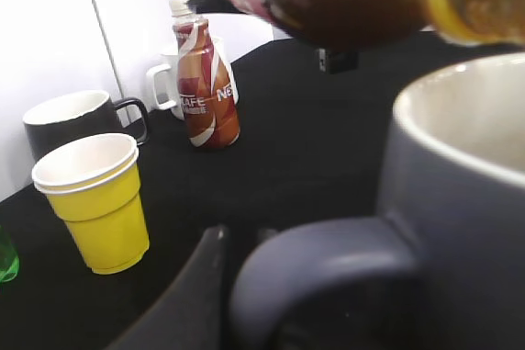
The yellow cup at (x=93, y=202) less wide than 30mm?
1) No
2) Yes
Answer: 1) No
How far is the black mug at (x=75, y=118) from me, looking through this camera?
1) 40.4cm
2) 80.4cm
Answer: 1) 40.4cm
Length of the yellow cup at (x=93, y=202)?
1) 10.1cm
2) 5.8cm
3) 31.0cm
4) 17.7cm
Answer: 1) 10.1cm
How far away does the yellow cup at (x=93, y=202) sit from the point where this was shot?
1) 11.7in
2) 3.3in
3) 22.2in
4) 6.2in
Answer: 1) 11.7in
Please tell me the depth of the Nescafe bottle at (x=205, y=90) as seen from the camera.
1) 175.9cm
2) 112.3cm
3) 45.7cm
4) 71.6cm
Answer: 3) 45.7cm
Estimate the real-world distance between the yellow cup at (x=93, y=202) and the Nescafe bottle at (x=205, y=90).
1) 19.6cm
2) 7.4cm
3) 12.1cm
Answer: 1) 19.6cm
